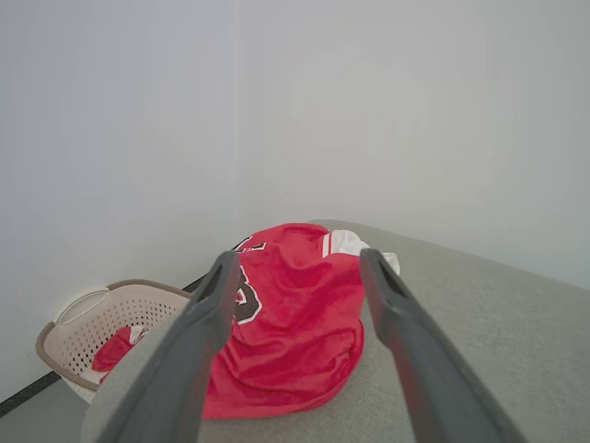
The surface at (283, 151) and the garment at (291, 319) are 53.4 cm apart.
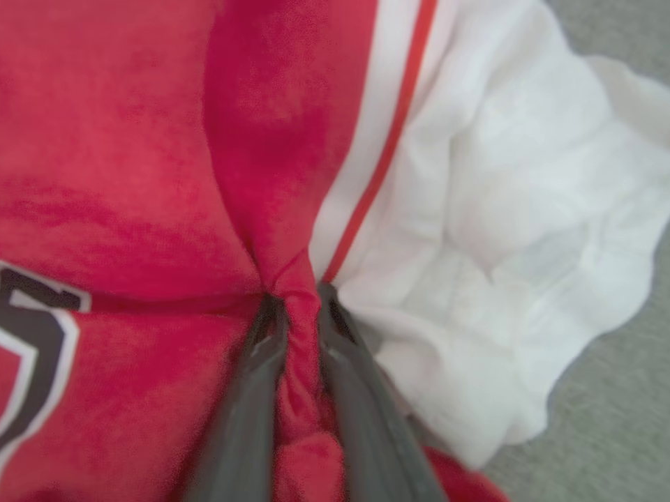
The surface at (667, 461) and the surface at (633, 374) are 2.4 cm apart.
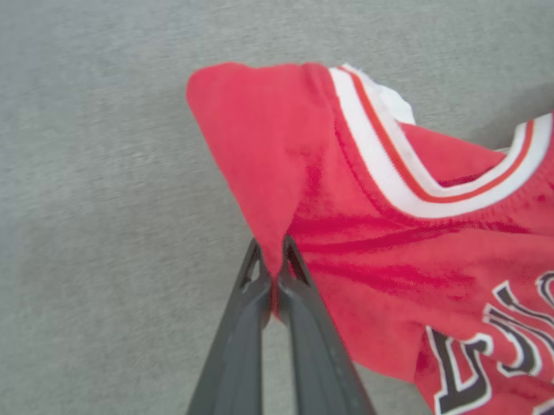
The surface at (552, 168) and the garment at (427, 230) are 7.7 cm apart.
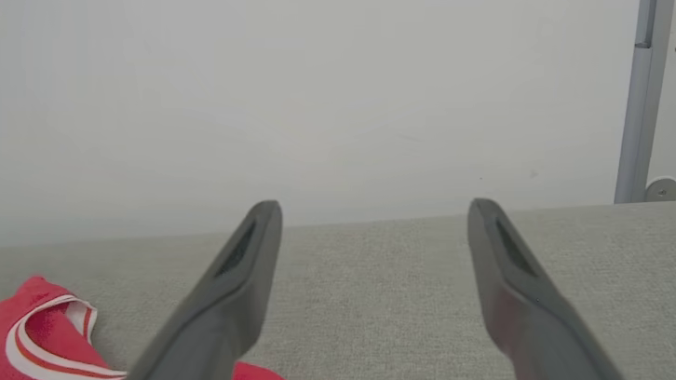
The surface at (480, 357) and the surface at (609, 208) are 21.9 cm apart.
